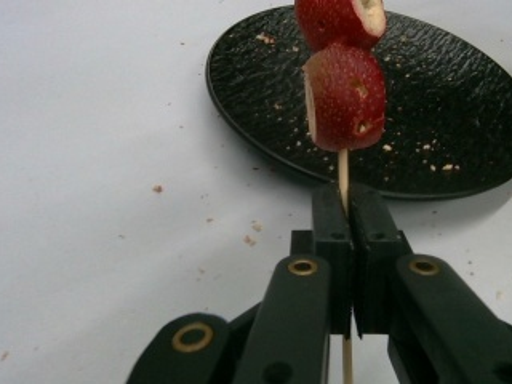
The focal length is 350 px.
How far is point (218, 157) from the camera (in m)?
0.189
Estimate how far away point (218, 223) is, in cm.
16.2
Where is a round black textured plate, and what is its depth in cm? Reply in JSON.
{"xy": [455, 148], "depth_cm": 20.0}
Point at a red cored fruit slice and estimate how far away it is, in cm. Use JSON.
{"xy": [343, 74], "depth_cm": 8.2}
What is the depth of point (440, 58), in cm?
26.6
